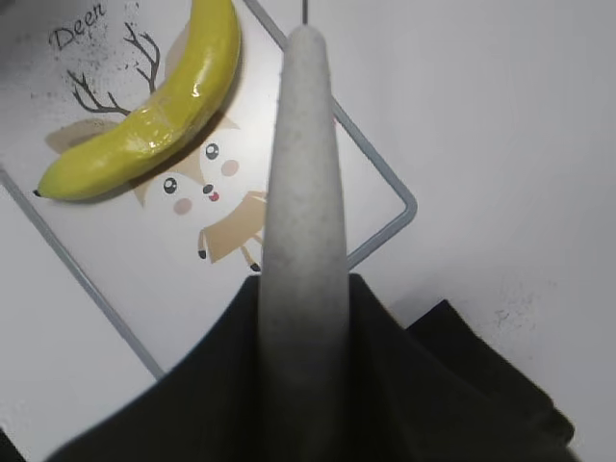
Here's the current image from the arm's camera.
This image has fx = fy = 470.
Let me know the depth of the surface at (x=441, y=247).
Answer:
330 mm
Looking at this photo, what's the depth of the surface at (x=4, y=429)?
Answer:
358 mm
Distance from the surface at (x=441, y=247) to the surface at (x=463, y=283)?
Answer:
29 mm
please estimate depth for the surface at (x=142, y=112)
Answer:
311 mm
